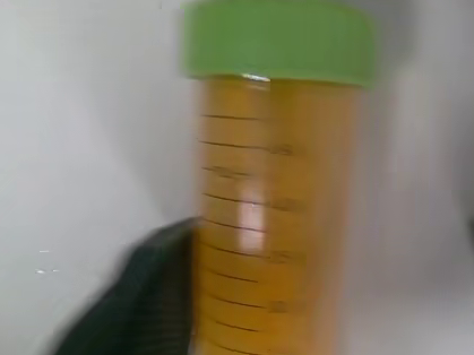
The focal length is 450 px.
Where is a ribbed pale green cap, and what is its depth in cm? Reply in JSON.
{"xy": [273, 37], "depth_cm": 6.7}
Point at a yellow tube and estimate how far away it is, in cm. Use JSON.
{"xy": [277, 135], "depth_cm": 7.1}
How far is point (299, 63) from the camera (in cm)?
6.7
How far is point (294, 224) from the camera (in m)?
0.076
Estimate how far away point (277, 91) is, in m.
0.070
